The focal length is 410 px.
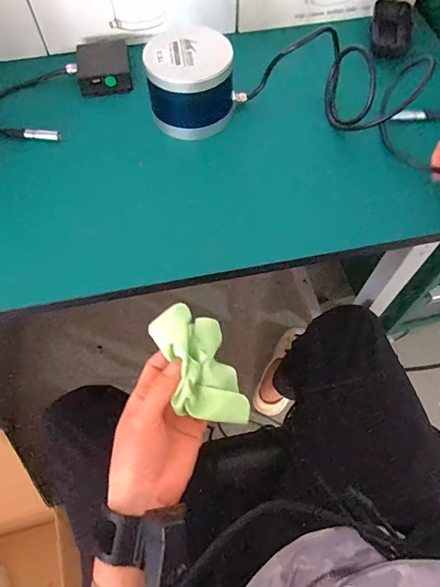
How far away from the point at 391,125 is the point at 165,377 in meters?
0.399

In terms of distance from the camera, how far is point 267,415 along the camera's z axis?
1005 millimetres

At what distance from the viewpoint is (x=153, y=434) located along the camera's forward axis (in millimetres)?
340

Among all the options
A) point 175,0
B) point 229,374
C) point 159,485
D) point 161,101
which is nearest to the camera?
point 159,485

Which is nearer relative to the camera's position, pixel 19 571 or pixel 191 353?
pixel 191 353

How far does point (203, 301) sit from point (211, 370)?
827 mm

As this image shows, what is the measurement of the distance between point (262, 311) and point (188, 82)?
2.725 ft

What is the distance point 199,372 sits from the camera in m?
0.358

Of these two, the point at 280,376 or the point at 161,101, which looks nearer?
the point at 161,101

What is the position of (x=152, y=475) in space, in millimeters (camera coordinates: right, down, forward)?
(-54, 146, 332)

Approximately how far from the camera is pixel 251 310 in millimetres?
1208

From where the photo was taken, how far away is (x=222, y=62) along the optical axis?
1.483 feet

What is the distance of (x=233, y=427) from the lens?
1.036 m

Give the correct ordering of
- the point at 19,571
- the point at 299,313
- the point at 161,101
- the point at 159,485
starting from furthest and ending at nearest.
1. the point at 299,313
2. the point at 19,571
3. the point at 161,101
4. the point at 159,485

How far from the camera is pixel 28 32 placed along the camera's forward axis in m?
0.548

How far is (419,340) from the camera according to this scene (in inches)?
47.21

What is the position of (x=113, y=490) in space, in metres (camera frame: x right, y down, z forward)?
(-0.087, 0.160, 0.336)

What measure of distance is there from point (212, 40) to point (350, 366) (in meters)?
0.464

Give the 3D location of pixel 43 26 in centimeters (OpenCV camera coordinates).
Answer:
(-23.3, -35.3, 54.6)

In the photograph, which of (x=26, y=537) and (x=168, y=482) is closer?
(x=168, y=482)

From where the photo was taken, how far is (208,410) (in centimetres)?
36.2

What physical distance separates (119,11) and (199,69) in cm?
20.2

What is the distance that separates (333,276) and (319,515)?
73.7cm
